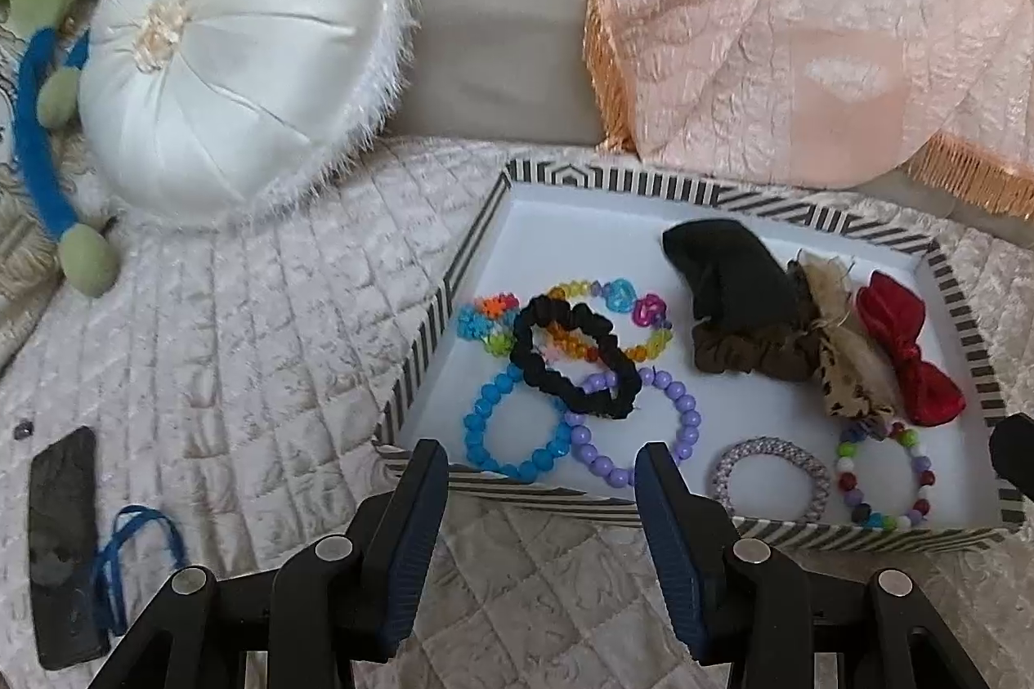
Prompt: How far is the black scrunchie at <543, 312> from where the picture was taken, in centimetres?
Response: 26.5 cm.

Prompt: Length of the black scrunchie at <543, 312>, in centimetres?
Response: 7.2 cm.

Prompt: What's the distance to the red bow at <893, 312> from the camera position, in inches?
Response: 10.3 in.

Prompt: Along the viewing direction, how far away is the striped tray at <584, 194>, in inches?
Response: 13.8 in.

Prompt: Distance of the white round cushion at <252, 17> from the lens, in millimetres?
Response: 280 mm.

